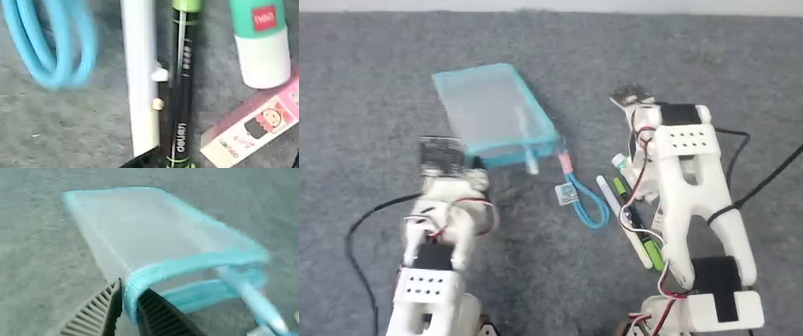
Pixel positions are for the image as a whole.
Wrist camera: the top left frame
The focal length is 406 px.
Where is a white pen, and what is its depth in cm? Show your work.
Position in the image: (139, 25)
Edge pixels: (123, 28), (156, 25)
Apparent size = sqrt((156 - 123)^2 + (28 - 25)^2) = 33 px
True size: about 1.3 cm
Distance = focal length * true size / apparent size = 406 * 1.3 / 33 = 16.0 cm
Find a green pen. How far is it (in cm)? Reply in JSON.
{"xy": [179, 88], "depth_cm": 17.1}
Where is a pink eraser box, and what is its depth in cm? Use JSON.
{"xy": [266, 117], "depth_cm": 17.0}
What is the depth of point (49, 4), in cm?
15.7
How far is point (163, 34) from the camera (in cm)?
17.0
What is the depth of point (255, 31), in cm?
15.0
